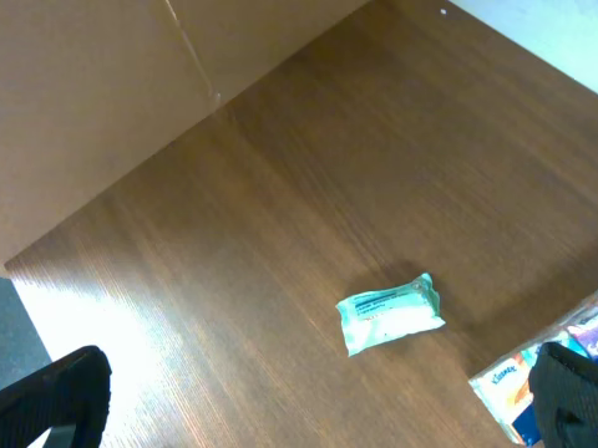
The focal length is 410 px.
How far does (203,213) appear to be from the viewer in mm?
584

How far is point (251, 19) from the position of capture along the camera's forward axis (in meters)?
0.579

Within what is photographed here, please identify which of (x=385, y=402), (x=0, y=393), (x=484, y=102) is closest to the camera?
(x=0, y=393)

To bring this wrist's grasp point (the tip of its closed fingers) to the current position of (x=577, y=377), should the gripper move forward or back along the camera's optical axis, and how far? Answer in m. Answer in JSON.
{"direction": "back", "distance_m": 0.023}

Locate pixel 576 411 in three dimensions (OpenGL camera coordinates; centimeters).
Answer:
(5.4, -3.6, -7.3)

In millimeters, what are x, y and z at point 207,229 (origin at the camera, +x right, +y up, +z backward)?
(-125, -8, -573)

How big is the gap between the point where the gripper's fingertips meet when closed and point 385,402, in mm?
397

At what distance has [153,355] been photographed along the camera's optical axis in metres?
0.515

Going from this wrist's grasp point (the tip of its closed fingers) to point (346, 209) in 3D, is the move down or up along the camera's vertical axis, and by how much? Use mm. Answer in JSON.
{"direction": "up", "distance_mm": 53}

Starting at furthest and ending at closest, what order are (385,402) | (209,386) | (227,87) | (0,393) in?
1. (227,87)
2. (209,386)
3. (385,402)
4. (0,393)

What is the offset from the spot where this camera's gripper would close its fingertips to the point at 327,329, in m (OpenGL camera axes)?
(0.027, -0.093, -0.394)

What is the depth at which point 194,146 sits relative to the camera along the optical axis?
634 millimetres

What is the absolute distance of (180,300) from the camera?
0.538 meters

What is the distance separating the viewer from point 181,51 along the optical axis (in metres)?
0.549

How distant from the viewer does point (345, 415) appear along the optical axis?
447mm

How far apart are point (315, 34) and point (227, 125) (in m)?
0.220

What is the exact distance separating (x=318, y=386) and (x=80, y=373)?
414 mm

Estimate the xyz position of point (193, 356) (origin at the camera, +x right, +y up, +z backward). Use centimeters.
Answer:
(-12.7, -16.2, -50.5)

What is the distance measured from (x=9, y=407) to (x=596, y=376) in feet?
0.334

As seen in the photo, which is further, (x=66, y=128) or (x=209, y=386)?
(x=66, y=128)

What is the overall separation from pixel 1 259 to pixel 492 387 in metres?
0.655

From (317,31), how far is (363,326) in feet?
1.628

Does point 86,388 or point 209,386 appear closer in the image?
point 86,388

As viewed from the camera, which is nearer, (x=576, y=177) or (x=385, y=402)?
(x=385, y=402)

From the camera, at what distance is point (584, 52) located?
0.528m

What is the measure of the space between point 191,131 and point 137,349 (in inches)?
12.92

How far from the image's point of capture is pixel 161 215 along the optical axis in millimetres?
595
